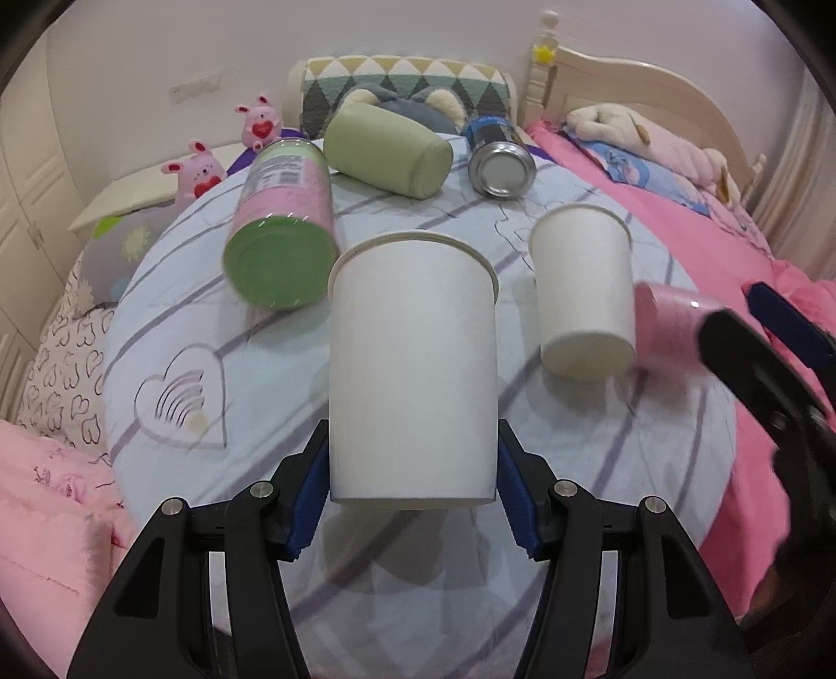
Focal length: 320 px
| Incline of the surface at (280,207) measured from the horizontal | 6 deg |
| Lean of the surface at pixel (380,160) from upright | 14 deg |
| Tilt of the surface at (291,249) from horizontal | 86 deg |
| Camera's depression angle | 53 deg |
